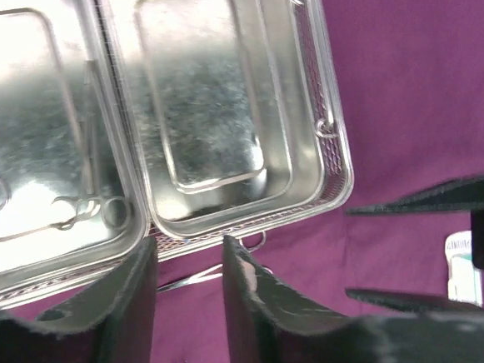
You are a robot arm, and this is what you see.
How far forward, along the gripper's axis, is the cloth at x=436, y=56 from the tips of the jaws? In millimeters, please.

300 millimeters

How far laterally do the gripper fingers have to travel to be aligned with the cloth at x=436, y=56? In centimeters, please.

28.0 centimeters to the right

